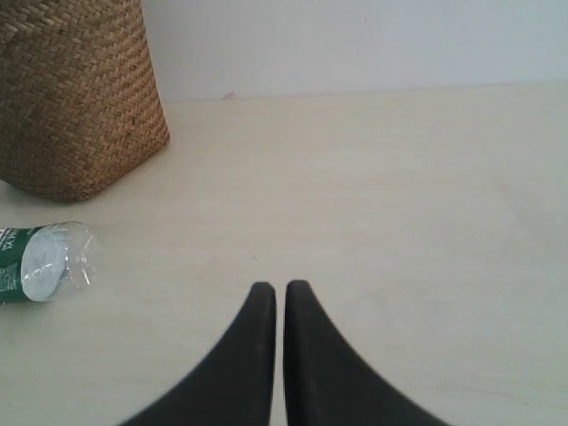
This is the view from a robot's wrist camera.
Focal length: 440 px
What distance separates the basket from the camera? Roughly is fine. Write numbers in words. Answer 'absent' if you can't see it. Forty-five centimetres
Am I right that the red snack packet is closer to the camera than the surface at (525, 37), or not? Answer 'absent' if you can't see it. absent
farther from camera: the surface at (50, 376) or the surface at (471, 68)? The surface at (471, 68)
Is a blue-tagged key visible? No
